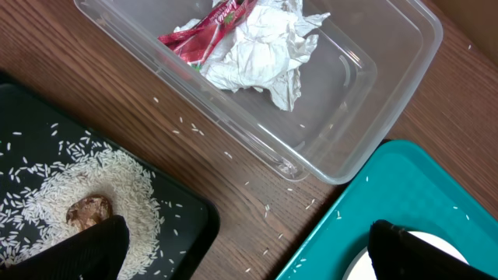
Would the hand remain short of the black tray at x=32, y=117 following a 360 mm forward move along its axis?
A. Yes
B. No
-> B
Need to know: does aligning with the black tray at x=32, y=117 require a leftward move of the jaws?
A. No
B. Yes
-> B
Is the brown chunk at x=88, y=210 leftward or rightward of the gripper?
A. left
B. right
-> A
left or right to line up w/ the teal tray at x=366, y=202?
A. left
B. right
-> B
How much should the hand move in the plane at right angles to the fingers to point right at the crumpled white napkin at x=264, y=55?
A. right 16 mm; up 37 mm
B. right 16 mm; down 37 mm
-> A
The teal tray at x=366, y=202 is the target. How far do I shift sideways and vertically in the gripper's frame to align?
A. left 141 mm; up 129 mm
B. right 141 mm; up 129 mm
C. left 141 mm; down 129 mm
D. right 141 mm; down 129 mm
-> D
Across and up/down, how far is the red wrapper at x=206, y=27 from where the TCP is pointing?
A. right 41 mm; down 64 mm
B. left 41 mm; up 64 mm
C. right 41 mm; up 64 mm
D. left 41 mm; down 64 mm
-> B
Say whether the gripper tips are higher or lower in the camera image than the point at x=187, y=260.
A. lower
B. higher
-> B
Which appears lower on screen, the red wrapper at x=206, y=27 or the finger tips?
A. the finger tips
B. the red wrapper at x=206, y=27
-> A
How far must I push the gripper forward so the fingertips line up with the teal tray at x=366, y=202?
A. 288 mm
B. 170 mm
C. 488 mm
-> B
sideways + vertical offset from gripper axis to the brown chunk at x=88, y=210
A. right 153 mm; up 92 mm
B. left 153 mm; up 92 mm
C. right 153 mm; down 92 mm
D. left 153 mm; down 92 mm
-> D
